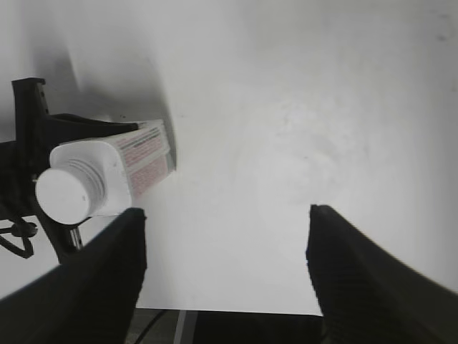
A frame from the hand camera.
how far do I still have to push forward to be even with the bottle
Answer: 4.5 inches
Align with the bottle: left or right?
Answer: left
